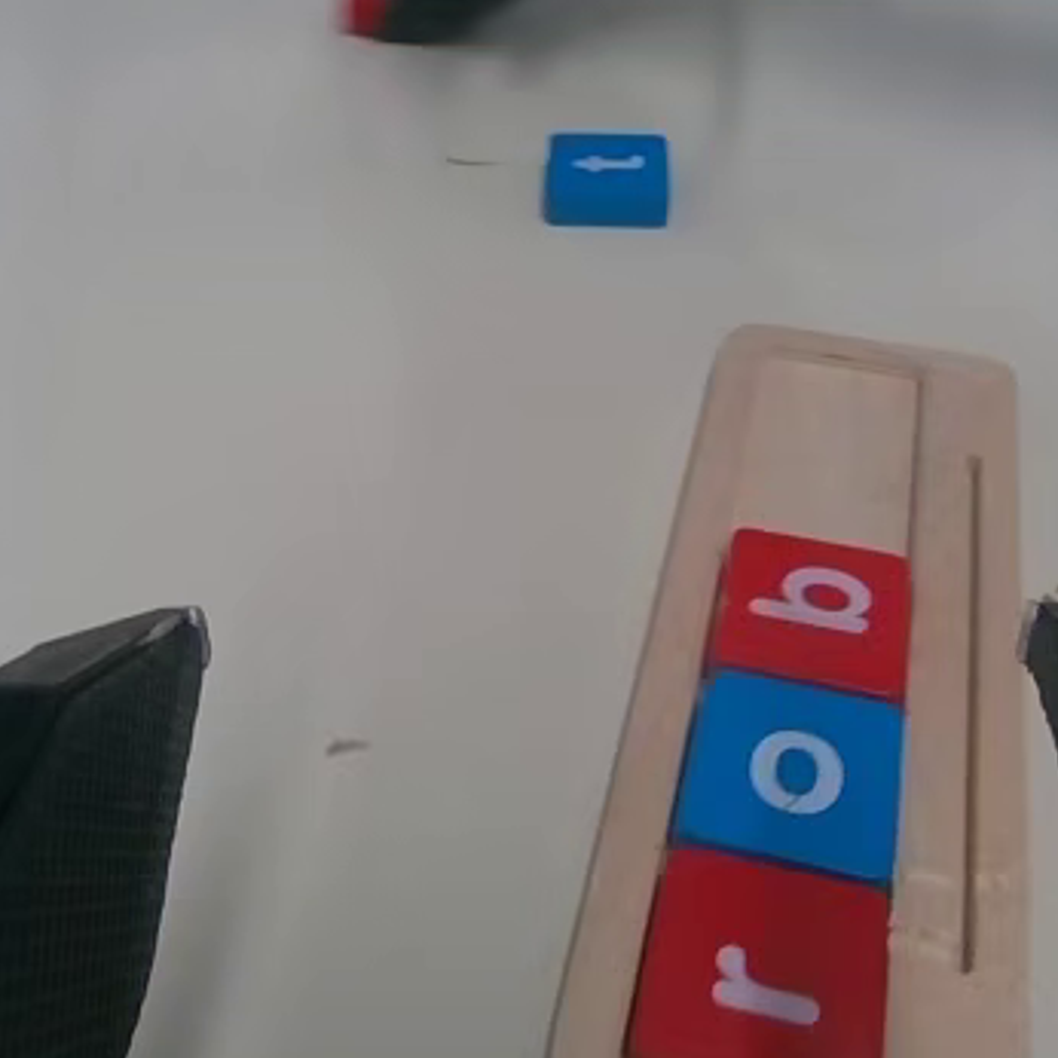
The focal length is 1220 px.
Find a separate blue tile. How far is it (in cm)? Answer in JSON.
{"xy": [796, 762], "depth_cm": 18.2}
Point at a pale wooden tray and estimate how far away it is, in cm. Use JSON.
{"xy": [857, 441], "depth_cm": 24.0}
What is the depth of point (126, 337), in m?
0.270
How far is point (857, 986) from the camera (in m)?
0.159
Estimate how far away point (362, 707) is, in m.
0.203
